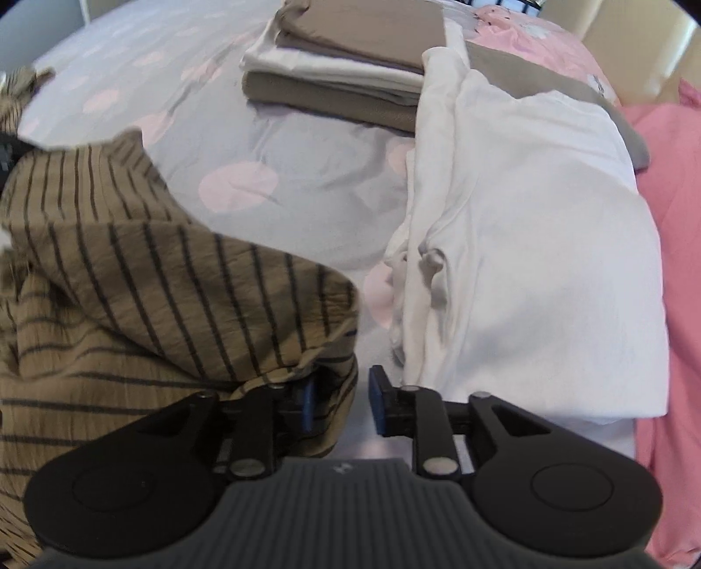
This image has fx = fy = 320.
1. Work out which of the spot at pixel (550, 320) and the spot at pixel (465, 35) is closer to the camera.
The spot at pixel (550, 320).
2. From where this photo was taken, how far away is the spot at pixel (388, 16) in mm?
277mm.
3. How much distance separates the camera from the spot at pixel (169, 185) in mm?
266mm.
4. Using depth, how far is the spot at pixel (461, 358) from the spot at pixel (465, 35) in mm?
846mm.
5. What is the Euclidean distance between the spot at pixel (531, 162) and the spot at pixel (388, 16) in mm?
259mm.
